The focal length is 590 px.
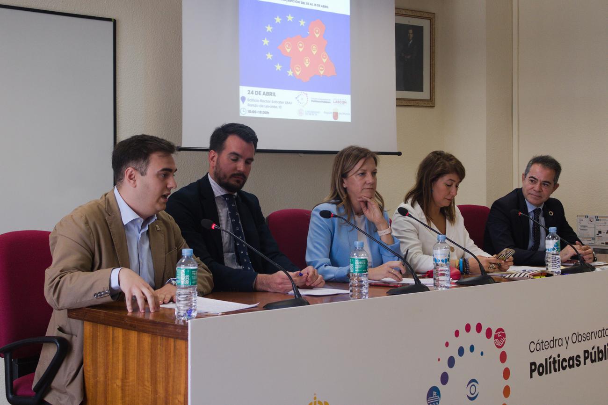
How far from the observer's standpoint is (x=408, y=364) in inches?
69.5

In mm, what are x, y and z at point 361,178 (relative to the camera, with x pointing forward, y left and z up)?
(2777, -273, 112)

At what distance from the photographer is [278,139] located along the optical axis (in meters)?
3.65

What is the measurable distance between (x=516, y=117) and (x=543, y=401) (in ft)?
9.70

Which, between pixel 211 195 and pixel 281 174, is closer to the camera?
pixel 211 195

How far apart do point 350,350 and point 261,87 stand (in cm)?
227

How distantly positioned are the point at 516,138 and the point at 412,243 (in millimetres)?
2117

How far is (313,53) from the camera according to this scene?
3.76 m

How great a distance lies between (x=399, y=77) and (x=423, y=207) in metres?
1.72

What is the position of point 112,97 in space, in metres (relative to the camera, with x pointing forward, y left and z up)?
(3.32, 1.09, 0.60)

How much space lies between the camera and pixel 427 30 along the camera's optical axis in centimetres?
469

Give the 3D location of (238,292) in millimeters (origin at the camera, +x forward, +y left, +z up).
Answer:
(2217, 247, -342)

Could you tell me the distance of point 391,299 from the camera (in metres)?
1.74

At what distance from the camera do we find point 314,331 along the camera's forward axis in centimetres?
158

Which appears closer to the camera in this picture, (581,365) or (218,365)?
(218,365)

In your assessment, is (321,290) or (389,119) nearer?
(321,290)

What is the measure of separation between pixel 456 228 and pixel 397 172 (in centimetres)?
143

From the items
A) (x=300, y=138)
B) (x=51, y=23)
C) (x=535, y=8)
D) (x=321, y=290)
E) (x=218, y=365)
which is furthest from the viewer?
(x=535, y=8)

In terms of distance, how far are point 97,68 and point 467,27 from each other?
9.36 ft

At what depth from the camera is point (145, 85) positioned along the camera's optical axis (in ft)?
11.2

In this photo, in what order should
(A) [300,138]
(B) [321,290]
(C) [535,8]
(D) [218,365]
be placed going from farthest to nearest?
(C) [535,8]
(A) [300,138]
(B) [321,290]
(D) [218,365]

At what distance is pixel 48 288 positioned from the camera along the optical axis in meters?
1.74

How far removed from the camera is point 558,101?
436 centimetres
